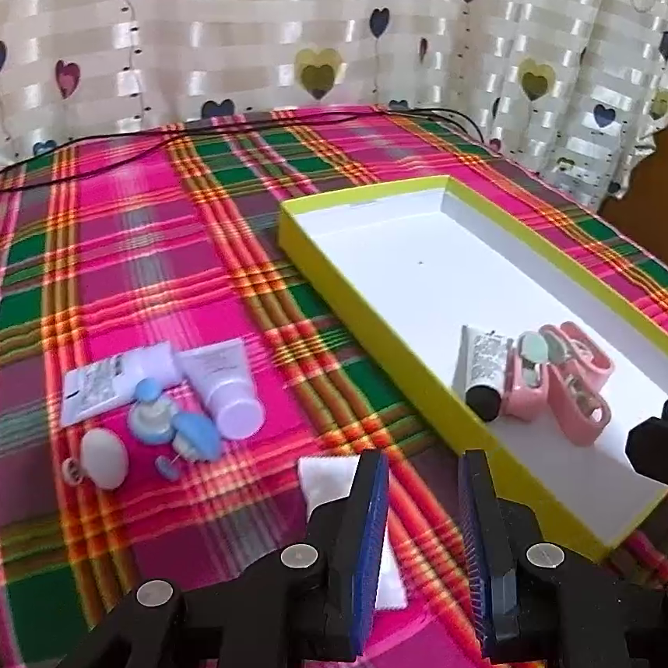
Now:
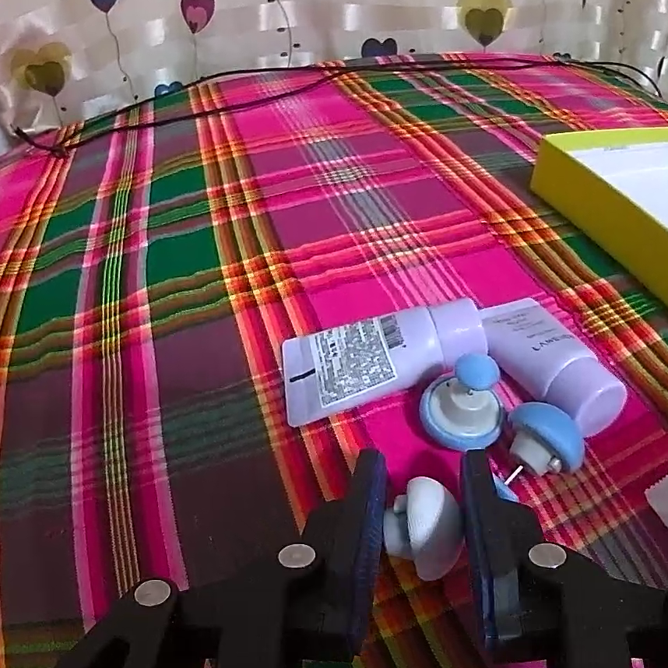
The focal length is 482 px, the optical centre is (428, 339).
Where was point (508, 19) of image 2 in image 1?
[340, 74]
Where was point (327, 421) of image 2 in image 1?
[83, 423]
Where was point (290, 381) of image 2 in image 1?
[66, 398]
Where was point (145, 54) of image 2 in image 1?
[25, 117]
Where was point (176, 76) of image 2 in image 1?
[50, 136]
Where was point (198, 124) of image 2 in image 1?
[53, 190]
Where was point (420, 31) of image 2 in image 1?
[256, 90]
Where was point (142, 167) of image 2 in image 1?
[7, 230]
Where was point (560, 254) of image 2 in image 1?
[280, 300]
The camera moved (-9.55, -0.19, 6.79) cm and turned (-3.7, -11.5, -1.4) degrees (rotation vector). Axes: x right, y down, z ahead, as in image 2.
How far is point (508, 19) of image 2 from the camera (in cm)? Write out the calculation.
Match in image 1: (340, 74)
Lens distortion: too large to triangulate
Depth by eye: about 50.6 cm
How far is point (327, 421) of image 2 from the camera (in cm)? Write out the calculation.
Match in image 1: (83, 423)
Lens distortion: too large to triangulate
Depth by eye: about 15.3 cm
